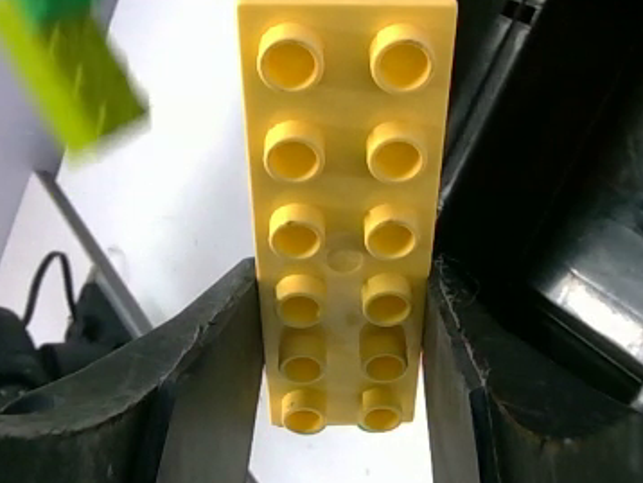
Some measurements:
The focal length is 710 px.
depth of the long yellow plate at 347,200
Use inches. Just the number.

4.7

